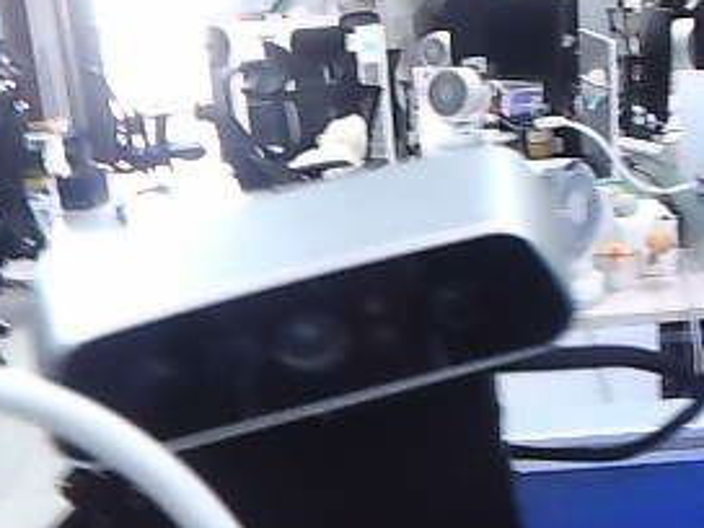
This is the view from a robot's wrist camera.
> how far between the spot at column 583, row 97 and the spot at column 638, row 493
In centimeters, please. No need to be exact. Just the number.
218
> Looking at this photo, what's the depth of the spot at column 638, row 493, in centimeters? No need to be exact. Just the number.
61
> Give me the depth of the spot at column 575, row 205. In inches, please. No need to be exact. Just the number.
90
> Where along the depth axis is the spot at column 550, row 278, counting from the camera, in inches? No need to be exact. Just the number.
6
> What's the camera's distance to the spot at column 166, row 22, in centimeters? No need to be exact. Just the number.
619
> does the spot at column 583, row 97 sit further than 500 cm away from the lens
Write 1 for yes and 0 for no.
0
